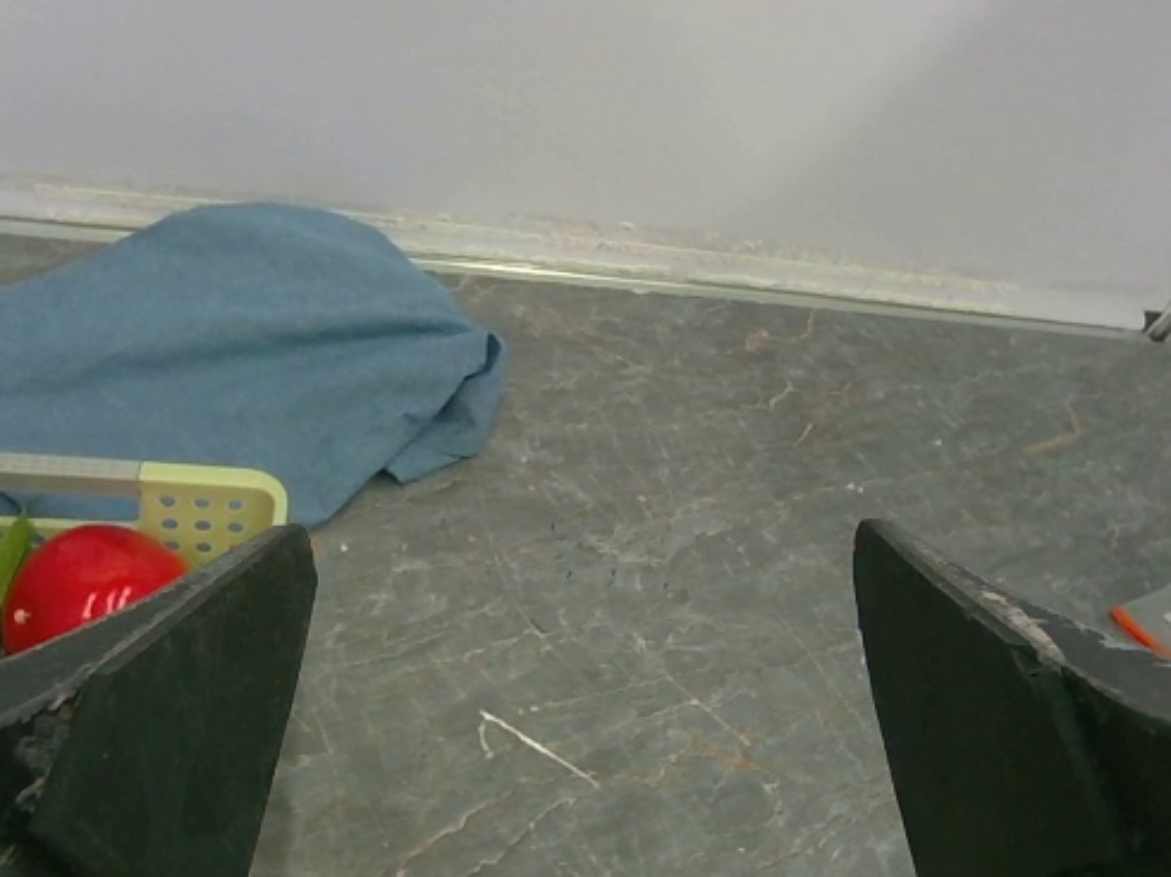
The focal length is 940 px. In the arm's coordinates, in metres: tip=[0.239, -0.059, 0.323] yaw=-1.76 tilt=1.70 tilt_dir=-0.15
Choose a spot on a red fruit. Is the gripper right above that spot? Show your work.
Red fruit: at (92, 567)
Where the gripper would land: below the picture
Error right in the picture ≈ -0.154 m
Error up in the picture ≈ 0.147 m
Picture right, in the arm's axes = (cos(yaw), sin(yaw)) = (cos(-1.76), sin(-1.76)) = (-0.188, -0.982)
Picture up, in the arm's axes = (-sin(yaw), cos(yaw)) = (0.982, -0.188)
Move = error right * picture right + error up * picture up = -0.154 * (-0.188, -0.982) + 0.147 * (0.982, -0.188) = (0.173, 0.124) m
Target = tip + move = (0.239, -0.059) + (0.173, 0.124) = (0.412, 0.065) m
Length of the move = sqrt(0.173^2 + 0.124^2) = 0.213 m
Lined up (within 0.02 m)? 0.213 >= 0.02, so no
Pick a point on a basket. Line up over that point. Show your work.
Basket: at (199, 512)
Where the gripper would land: below the picture
Error right in the picture ≈ -0.124 m
Error up in the picture ≈ 0.191 m
Picture right, in the arm's axes = (cos(yaw), sin(yaw)) = (cos(-1.76), sin(-1.76)) = (-0.188, -0.982)
Picture up, in the arm's axes = (-sin(yaw), cos(yaw)) = (0.982, -0.188)
Move = error right * picture right + error up * picture up = -0.124 * (-0.188, -0.982) + 0.191 * (0.982, -0.188) = (0.211, 0.086) m
Target = tip + move = (0.239, -0.059) + (0.211, 0.086) = (0.450, 0.027) m
Length of the move = sqrt(0.211^2 + 0.086^2) = 0.228 m
Lined up before moving (within 0.02 m)? 0.228 >= 0.02, so no
